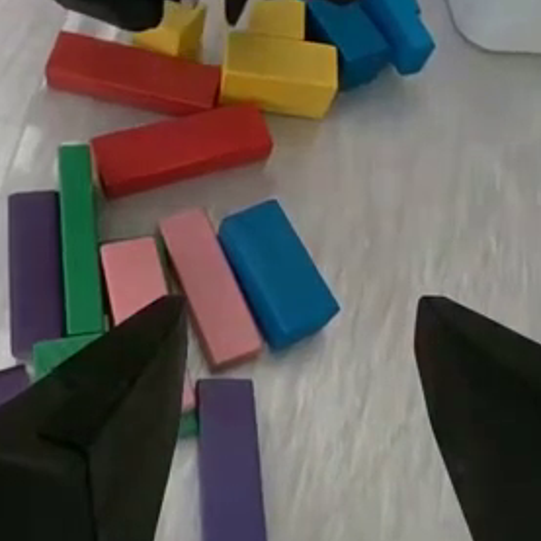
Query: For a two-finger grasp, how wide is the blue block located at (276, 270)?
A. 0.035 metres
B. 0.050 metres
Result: A
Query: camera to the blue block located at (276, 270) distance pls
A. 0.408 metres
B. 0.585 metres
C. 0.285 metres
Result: C
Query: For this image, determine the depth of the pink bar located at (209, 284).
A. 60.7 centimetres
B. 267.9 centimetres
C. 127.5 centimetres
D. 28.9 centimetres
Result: D
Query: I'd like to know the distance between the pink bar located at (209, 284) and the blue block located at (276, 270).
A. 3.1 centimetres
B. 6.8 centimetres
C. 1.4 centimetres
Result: A
